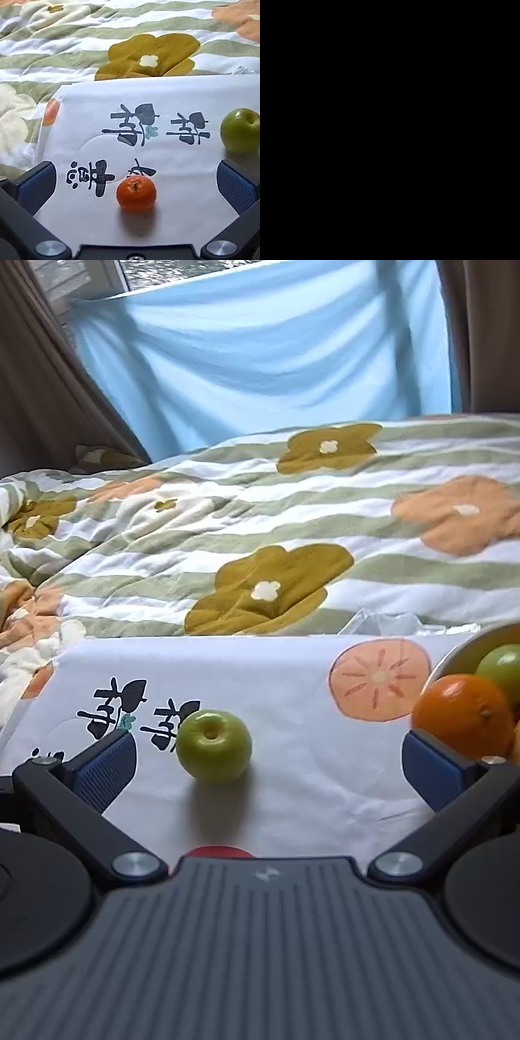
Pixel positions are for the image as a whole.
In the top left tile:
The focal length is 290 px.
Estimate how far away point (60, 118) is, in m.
0.384
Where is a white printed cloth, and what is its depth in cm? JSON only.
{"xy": [180, 102], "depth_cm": 38.7}
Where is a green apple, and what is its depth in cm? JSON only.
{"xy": [243, 130], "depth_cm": 29.0}
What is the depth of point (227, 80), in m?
0.410
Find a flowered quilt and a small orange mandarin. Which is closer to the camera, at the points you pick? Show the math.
Flowered quilt: pixel (141, 24), depth ≈ 90.5 cm
Small orange mandarin: pixel (136, 193), depth ≈ 26.7 cm
Comparison: 26.7 < 90.5
Closer: small orange mandarin
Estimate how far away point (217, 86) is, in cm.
40.5
